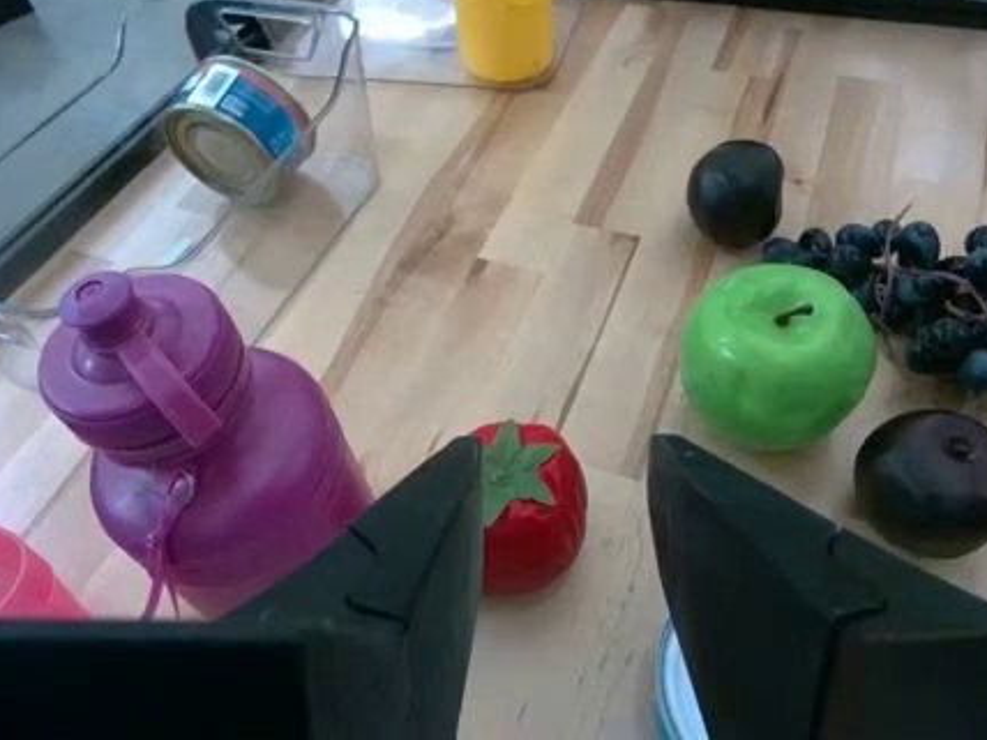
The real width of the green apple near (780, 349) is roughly 8 centimeters.
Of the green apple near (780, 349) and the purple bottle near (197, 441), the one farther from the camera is the green apple.
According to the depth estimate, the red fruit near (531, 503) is 27 centimeters from the camera.
